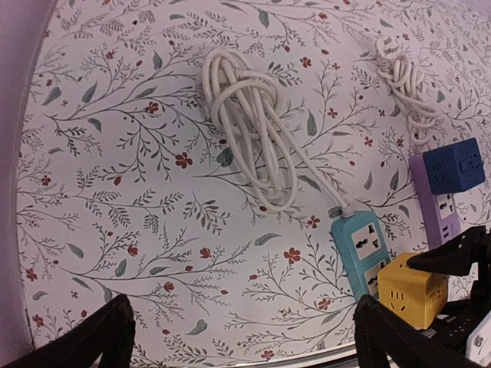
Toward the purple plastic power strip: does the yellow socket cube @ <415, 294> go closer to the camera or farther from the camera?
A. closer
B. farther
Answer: B
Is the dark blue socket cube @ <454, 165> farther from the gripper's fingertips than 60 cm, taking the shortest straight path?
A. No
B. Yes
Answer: A
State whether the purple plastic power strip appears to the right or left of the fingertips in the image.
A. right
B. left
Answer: A
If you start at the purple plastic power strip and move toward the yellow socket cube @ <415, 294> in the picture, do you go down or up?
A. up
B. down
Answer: B
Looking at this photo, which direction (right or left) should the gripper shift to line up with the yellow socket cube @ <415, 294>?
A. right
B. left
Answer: A
